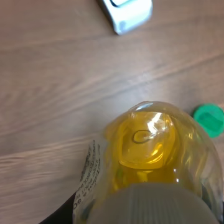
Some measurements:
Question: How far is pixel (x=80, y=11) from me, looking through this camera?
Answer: Roughly 45.9 centimetres.

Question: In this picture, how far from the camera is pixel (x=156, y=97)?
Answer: Roughly 44.5 centimetres.

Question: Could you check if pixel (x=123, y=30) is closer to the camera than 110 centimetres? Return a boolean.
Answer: True

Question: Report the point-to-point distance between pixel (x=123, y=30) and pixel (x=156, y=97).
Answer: Roughly 16.4 centimetres.

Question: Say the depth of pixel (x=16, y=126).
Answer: Roughly 44.3 centimetres.

